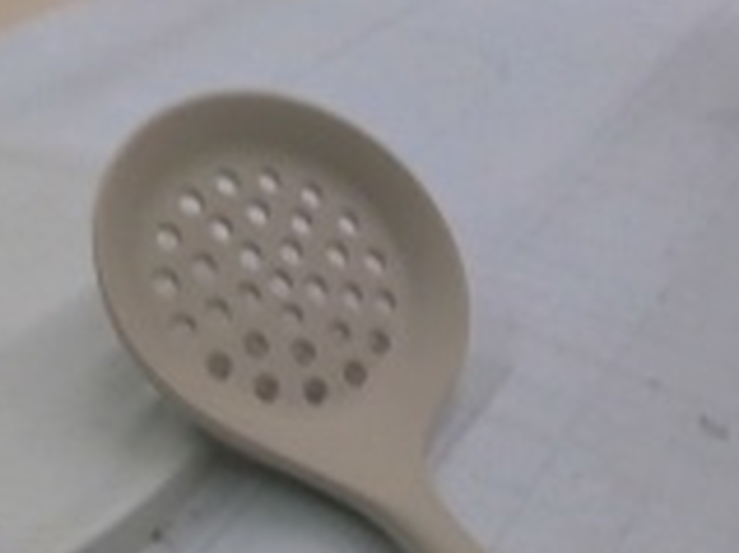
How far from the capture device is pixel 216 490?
24.0 centimetres

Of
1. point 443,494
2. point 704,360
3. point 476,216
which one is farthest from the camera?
point 476,216

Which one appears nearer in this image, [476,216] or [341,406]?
[341,406]

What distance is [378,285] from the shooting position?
0.913 feet

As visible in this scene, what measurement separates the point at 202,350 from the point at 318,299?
0.037 meters

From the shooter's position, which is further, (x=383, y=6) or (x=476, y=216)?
(x=383, y=6)

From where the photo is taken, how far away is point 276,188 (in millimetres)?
276

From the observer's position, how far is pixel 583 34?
0.491 m

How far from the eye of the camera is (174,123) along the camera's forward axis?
0.260 meters

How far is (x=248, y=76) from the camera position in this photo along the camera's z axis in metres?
0.431

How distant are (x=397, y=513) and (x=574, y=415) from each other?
0.222ft

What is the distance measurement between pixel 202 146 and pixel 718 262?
0.579 feet

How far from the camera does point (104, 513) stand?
0.718ft

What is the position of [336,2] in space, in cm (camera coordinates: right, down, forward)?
(-1.6, -13.5, 50.6)

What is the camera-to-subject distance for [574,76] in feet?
1.478

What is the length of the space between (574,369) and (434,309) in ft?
0.147

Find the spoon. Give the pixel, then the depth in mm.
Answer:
(318, 350), 264 mm

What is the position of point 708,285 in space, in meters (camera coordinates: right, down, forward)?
(0.108, 0.003, 0.324)
